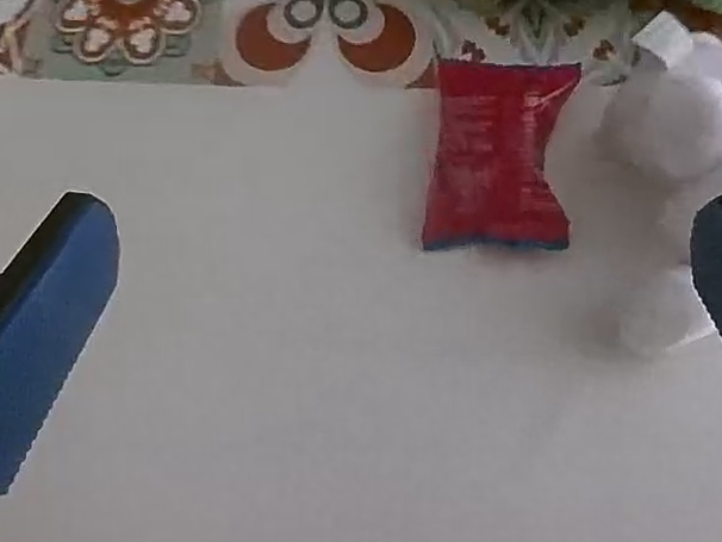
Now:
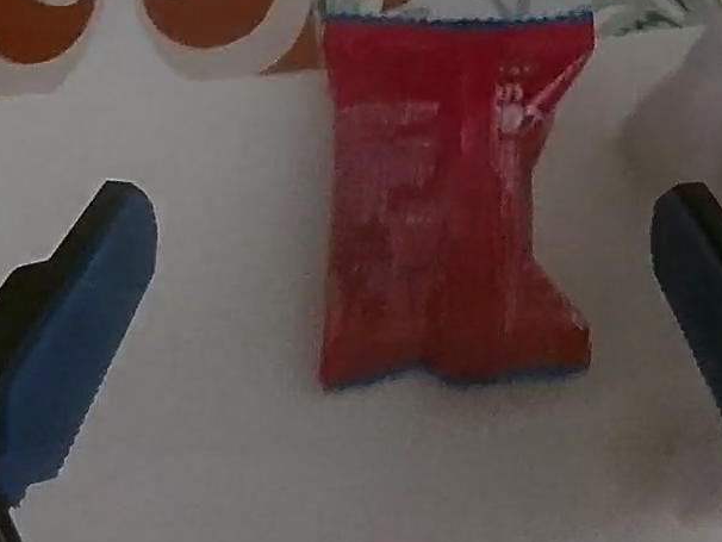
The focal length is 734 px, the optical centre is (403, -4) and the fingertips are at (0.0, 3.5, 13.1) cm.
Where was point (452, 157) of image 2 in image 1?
[501, 133]
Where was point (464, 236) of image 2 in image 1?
[504, 166]
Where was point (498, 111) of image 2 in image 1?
[526, 112]
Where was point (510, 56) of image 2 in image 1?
[533, 84]
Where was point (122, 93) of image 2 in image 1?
[325, 91]
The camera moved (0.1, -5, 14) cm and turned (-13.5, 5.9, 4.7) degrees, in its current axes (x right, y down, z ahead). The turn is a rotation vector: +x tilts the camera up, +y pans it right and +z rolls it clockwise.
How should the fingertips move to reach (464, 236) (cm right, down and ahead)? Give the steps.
Match in image 1: (504, 166)
Lens distortion: small
Without the rotation = (504, 166) rotated by (13.5, -5.9, -4.7) degrees = (432, -16)
Shift in y = -16 - 236 = -252 px
Pixels from centre = -16 - (-4) = -12 px
Depth = (focal length × move down - pixels from centre × move ahead) / shift = (734 × (-5) - (-12) × 14) / (-252) = (-3670 - (-168)) / (-252) = -3502 / (-252) = 13.9 cm
Right of the camera ≈ 1.2 cm
Down from the camera ≈ 4.7 cm
From the fingertips = (right, down, depth) - fingertips = (1.2, 4.7, 13.9) - (0.0, 3.5, 13.1) = (1.2, 1.2, 0.8) cm
If I closed now, would that point be between the fingertips? maybe
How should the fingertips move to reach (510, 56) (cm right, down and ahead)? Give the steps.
Match in image 1: (533, 84)
Lens distortion: small
Without the rotation = (533, 84) rotated by (13.5, -5.9, -4.7) degrees = (456, -97)
Shift in y = -97 - 56 = -153 px
Pixels from centre = -97 - (-4) = -93 px
Depth = (focal length × move down - pixels from centre × move ahead) / shift = (734 × (-5) - (-93) × 14) / (-153) = (-3670 - (-1302)) / (-153) = -2368 / (-153) = 15.5 cm
Right of the camera = (x - centre x) × depth / focal length = (510 - 403) × 15.5 / 734 = 2.3 cm
Down from the camera = (y - centre y) × depth / focal length = (56 - (-4)) × 15.5 / 734 = 1.3 cm
From the fingertips = (right, down, depth) - fingertips = (2.3, 1.3, 15.5) - (0.0, 3.5, 13.1) = (2.3, -2.2, 2.4) cm
If I closed now, would that point be between the fingertips? no
